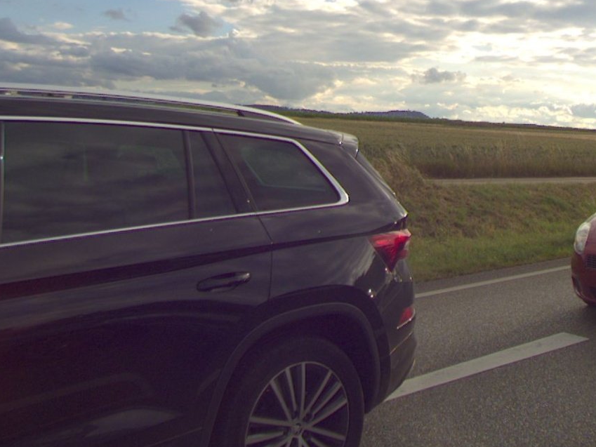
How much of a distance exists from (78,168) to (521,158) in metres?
21.4

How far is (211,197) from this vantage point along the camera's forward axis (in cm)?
282

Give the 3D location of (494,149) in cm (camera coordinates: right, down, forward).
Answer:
(684, -245, 2372)

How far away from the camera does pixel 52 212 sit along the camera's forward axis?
248cm

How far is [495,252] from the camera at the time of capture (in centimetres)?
918

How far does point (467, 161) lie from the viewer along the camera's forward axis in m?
20.8

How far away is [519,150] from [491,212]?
1154 cm

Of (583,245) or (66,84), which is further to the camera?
(583,245)

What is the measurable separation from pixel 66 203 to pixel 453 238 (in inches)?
361

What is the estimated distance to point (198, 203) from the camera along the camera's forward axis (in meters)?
2.76

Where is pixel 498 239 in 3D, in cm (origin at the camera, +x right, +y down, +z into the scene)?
(330, 25, 1137)

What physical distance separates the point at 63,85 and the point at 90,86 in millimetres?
137

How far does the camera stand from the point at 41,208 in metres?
2.37

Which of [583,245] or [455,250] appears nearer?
[583,245]

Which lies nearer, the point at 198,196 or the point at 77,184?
the point at 77,184

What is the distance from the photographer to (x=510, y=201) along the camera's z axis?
1491 centimetres

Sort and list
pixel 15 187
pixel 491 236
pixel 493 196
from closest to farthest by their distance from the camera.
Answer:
pixel 15 187 → pixel 491 236 → pixel 493 196

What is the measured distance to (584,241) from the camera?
6.08m

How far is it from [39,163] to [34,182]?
7cm

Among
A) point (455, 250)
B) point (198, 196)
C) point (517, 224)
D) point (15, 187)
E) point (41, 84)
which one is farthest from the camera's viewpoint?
point (517, 224)

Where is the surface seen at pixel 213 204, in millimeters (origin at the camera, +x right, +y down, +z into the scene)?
(-330, -76, 2758)

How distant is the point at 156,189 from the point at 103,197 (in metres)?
0.48

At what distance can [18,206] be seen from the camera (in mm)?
2252
